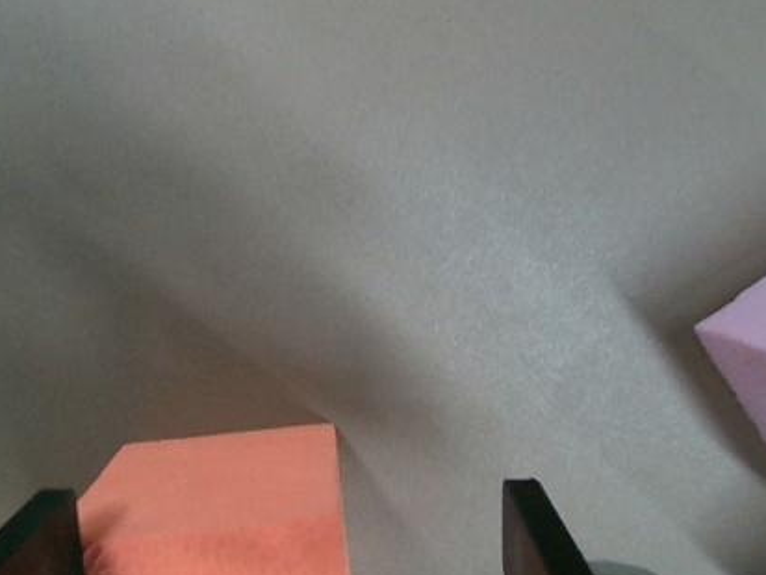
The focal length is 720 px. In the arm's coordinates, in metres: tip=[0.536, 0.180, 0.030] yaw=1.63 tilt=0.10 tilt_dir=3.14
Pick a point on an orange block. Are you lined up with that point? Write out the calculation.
Orange block: at (214, 535)
Spot straight below the gripper: (292, 494)
Error right in the picture ≈ -0.014 m
Error up in the picture ≈ 0.003 m
Picture right, in the arm's axes = (cos(yaw), sin(yaw)) = (cos(1.63), sin(1.63)) = (-0.059, 0.998)
Picture up, in the arm's axes = (-sin(yaw), cos(yaw)) = (-0.998, -0.059)
Move = error right · picture right + error up · picture up = -0.014 · (-0.059, 0.998) + 0.003 · (-0.998, -0.059) = (-0.002, -0.014) m
New position = tip + move = (0.536, 0.180) + (-0.002, -0.014) = (0.534, 0.166) m
Length of the move = √((-0.002)² + (-0.014)²) = 0.014 m
Lined up (within 0.02 m)? 0.014 < 0.02, so yes
